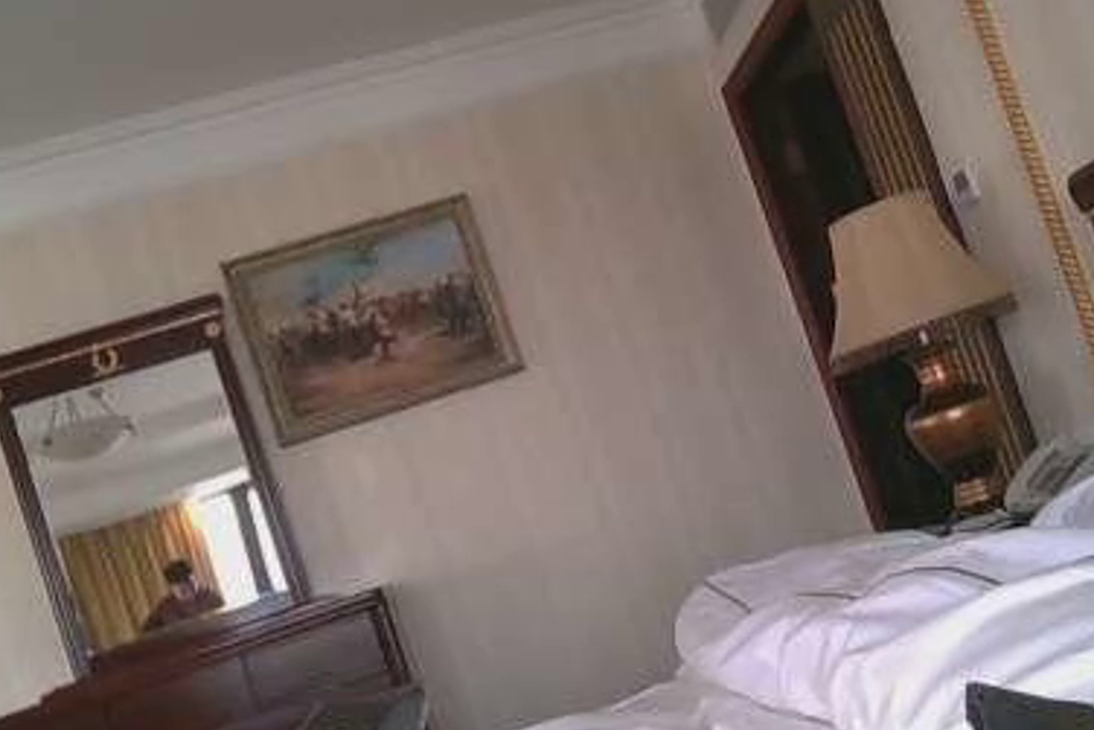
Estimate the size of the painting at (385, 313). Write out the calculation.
Actual size ≈ 76.6 cm
Edges: (254, 356), (492, 278)
Apparent size = √((492 − 254)² + (356 − 278)²) = 250 px
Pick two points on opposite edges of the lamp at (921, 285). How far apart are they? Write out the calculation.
Actual size ≈ 57.2 cm
Edges: (919, 192), (925, 454)
Apparent size = √((925 − 919)² + (454 − 192)²) = 262 px
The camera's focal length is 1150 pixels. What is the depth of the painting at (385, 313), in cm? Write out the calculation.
Depth = focal length × actual size ÷ apparent size = 1150 × 76.6 ÷ 250 = 352.4 cm
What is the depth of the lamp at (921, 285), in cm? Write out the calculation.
Depth = focal length × actual size ÷ apparent size = 1150 × 57.2 ÷ 262 = 251.1 cm
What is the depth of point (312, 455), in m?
3.484
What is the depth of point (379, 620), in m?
3.035
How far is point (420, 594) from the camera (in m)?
3.497
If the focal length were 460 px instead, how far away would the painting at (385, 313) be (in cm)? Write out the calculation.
Depth = focal length × actual size ÷ apparent size = 460 × 76.6 ÷ 250 = 140.9 cm
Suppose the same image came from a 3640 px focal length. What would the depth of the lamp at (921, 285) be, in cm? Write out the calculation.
Depth = focal length × actual size ÷ apparent size = 3640 × 57.2 ÷ 262 = 794.7 cm
